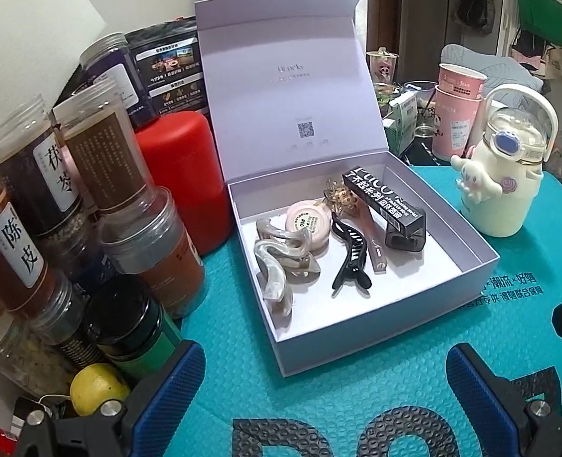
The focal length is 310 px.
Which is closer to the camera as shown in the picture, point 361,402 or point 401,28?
point 361,402

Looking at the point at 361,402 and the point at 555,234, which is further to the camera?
the point at 555,234

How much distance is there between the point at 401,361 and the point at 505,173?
0.760 ft

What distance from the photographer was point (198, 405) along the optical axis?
0.721 feet

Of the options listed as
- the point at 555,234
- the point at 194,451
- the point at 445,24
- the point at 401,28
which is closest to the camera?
the point at 194,451

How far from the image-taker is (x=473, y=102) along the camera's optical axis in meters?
0.404

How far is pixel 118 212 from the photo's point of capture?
234mm

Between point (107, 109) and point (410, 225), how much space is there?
289 millimetres

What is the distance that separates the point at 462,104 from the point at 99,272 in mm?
551

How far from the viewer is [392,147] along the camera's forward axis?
465mm

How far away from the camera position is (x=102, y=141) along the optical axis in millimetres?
200

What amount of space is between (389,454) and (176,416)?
176 mm

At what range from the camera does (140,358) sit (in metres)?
0.213

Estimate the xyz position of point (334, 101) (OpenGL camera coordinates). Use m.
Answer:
(0.065, 0.168, -0.373)

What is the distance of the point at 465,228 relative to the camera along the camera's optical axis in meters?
0.275

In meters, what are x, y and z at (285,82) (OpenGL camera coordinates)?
(0.001, 0.188, -0.362)

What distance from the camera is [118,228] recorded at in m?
0.239
